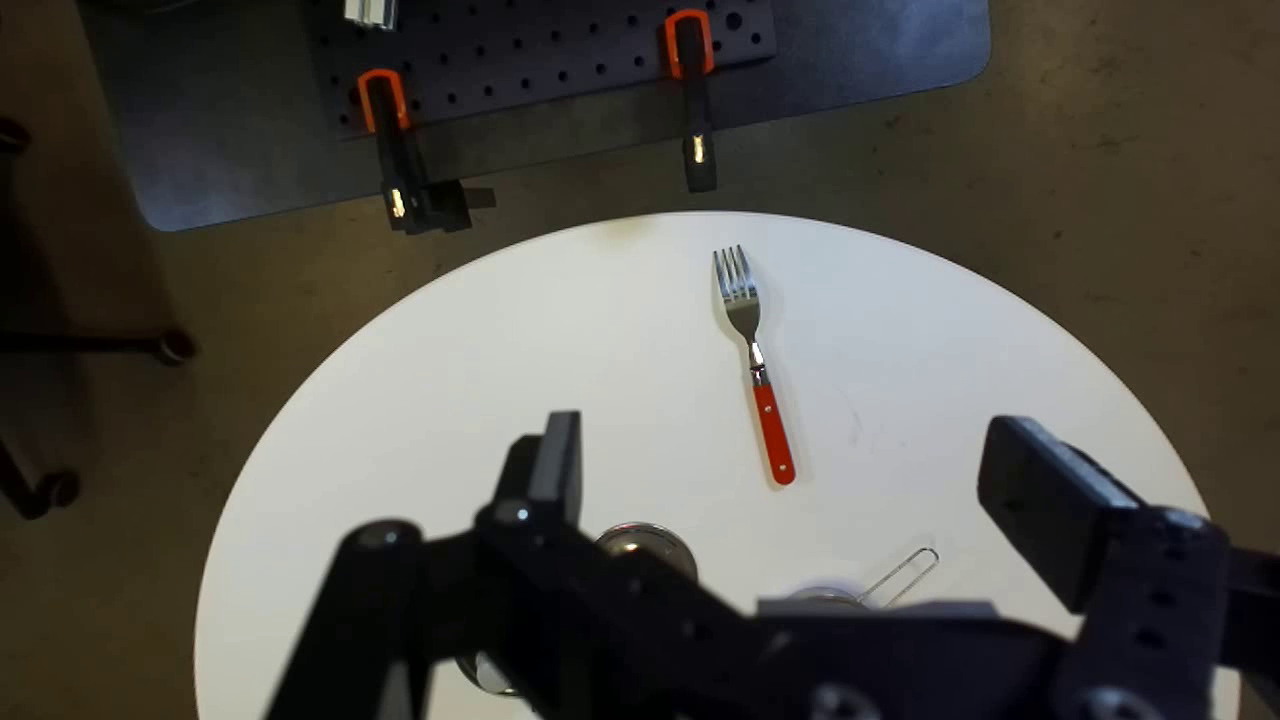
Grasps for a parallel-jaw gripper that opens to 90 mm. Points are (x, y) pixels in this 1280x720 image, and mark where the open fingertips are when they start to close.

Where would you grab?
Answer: [[736, 373], [777, 364]]

